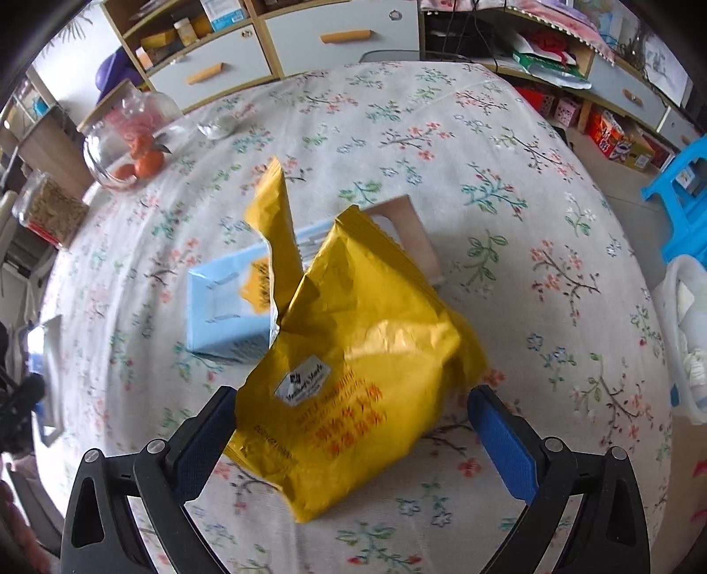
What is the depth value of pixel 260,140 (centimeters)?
Around 20.9 centimeters.
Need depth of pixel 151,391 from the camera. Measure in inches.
Around 5.5 inches.
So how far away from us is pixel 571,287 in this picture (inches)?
Around 5.0 inches.
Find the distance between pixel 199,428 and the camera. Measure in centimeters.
Around 7.3 centimeters.
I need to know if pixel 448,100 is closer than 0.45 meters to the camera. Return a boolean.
True
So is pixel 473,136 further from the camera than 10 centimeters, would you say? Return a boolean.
True
